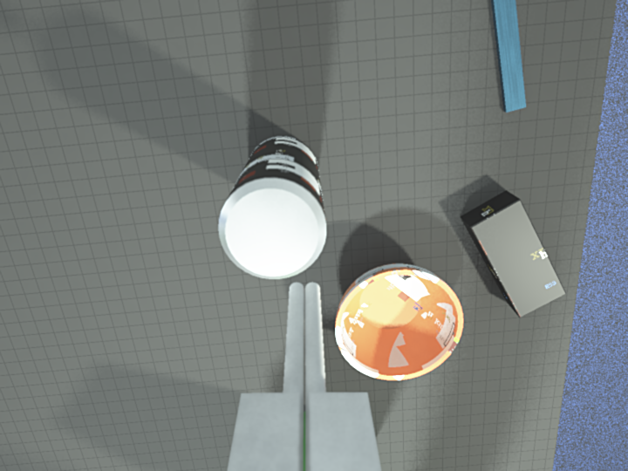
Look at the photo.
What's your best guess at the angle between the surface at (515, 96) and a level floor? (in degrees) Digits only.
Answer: 0
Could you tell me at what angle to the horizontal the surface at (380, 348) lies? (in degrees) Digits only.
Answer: 56
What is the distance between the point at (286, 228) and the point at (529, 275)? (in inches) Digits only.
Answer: 9
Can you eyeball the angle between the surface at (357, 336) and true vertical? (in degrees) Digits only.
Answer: 33
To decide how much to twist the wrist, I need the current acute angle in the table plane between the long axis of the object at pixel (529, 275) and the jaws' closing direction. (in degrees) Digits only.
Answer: 57
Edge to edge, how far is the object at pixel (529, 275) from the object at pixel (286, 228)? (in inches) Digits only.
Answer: 5
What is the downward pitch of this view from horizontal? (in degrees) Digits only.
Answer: 69
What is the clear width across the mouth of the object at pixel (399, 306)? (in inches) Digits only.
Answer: 4
